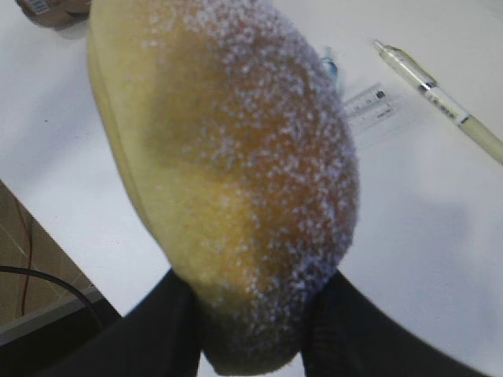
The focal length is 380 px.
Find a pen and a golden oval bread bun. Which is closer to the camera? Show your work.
Pen: pixel (397, 59), depth ≈ 31.0 cm
Golden oval bread bun: pixel (229, 137), depth ≈ 7.5 cm
Compare the depths: 7.5 < 31.0
Answer: golden oval bread bun
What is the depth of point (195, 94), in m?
0.075
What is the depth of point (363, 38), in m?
0.330
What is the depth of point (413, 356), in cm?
6.4
